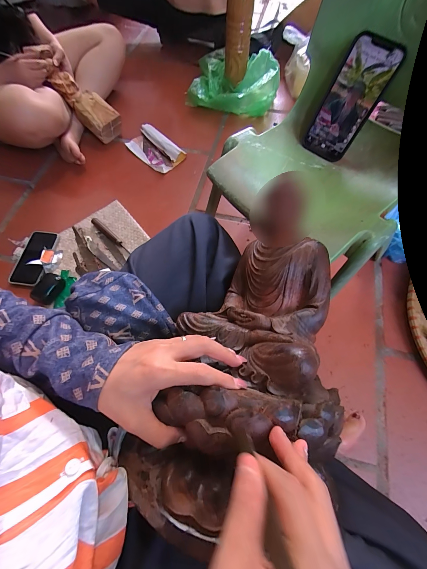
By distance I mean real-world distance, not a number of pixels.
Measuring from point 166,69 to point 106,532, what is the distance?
4.652 ft

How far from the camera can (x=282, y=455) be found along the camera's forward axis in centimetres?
18.4

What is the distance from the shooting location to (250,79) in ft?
2.714

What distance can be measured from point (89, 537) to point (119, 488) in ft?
0.118

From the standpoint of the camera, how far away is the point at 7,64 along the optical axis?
66.3 cm

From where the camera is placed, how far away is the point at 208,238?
16.32 inches

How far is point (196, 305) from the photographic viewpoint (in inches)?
15.26

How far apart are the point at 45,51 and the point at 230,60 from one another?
1.860 feet

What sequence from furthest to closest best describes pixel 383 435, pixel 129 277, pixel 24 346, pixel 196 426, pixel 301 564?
pixel 383 435, pixel 129 277, pixel 24 346, pixel 196 426, pixel 301 564

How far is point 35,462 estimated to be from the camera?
20.9cm

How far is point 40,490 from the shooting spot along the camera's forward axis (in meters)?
0.200

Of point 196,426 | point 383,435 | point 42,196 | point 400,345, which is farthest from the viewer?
point 42,196

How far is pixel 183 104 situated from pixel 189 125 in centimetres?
6.6

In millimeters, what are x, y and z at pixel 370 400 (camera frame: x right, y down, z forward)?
(314, 232, 505)

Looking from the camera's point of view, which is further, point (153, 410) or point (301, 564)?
point (153, 410)

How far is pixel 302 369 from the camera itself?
0.226m

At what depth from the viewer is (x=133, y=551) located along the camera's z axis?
24.2cm

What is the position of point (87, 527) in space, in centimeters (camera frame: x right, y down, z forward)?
(-10.4, 20.0, 20.9)

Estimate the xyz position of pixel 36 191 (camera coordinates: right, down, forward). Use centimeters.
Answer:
(-54.4, -28.5, 77.5)

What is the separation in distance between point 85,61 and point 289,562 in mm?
1320

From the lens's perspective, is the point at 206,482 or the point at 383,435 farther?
the point at 383,435

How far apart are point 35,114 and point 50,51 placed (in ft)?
0.998

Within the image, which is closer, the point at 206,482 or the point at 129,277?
the point at 206,482
